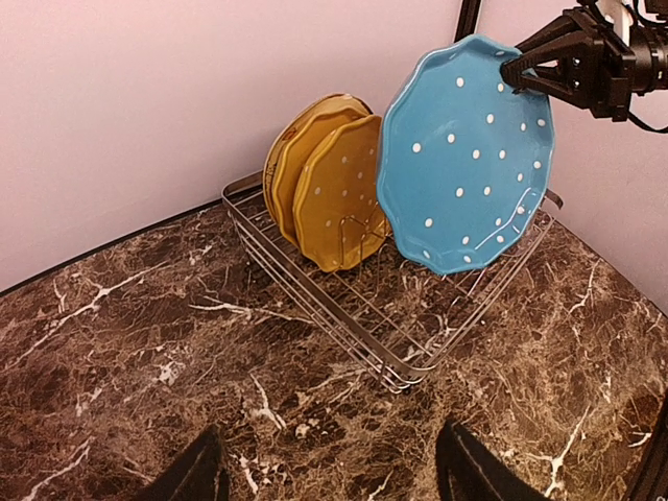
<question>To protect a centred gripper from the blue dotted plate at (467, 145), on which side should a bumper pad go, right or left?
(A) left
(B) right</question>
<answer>B</answer>
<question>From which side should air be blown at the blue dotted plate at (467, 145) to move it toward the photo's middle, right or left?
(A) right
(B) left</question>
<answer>A</answer>
